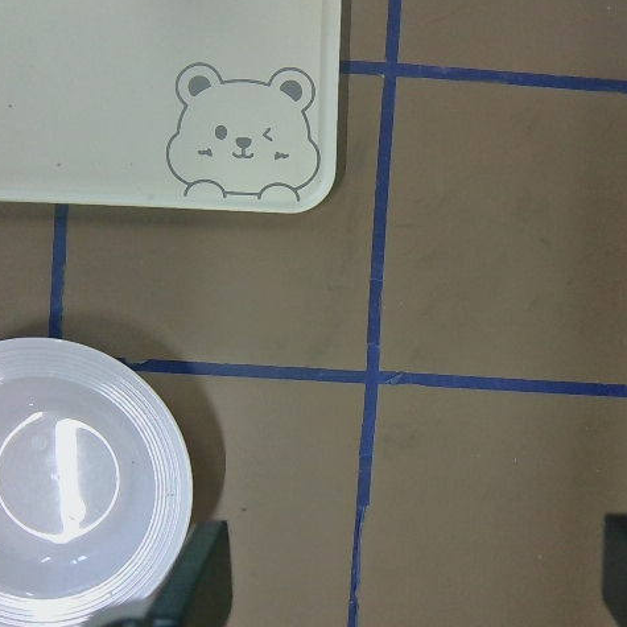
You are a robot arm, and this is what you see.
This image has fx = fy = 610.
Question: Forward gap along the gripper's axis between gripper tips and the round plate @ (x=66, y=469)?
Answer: 11.9in.

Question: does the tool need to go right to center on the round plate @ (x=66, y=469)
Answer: No.

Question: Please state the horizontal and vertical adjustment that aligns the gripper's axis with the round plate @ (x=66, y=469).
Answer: Left 9.6in and down 3.9in.

